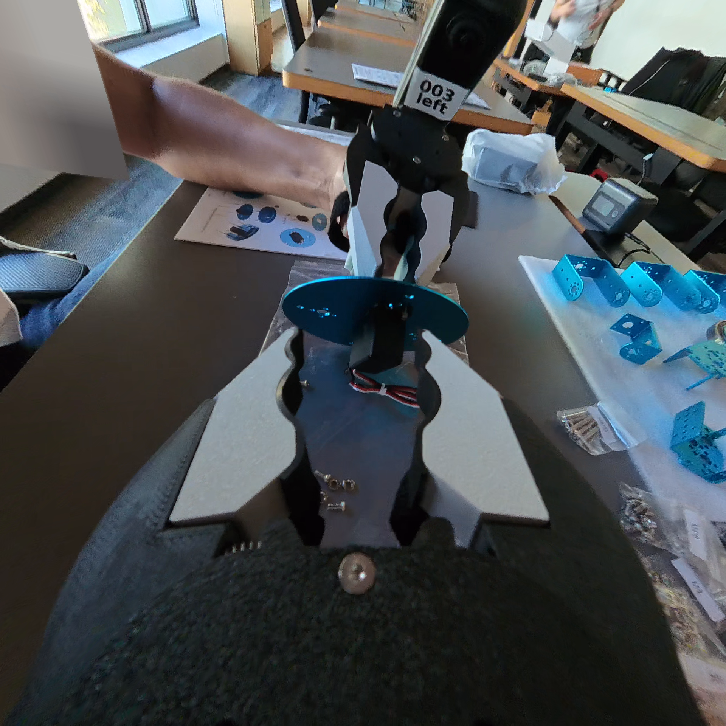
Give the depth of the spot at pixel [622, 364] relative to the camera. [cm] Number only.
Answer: 29.5
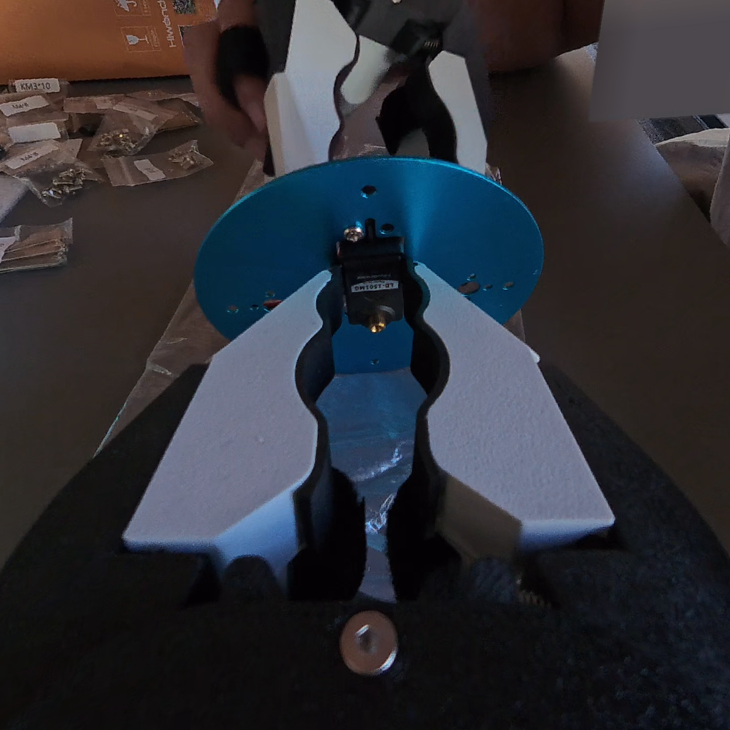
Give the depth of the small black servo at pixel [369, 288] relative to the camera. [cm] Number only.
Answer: 13.3
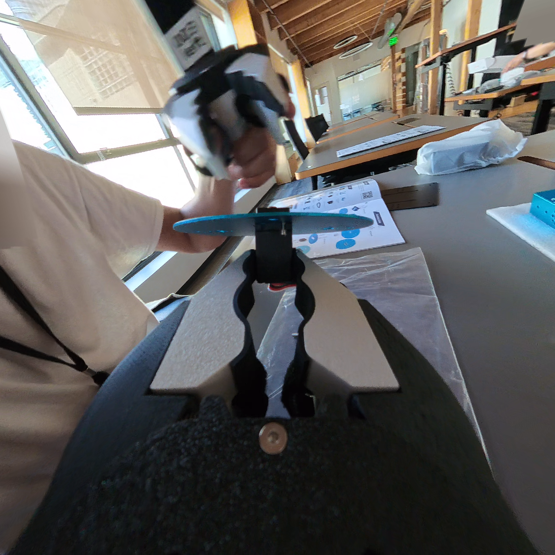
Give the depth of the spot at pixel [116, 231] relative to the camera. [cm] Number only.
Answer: 38.1
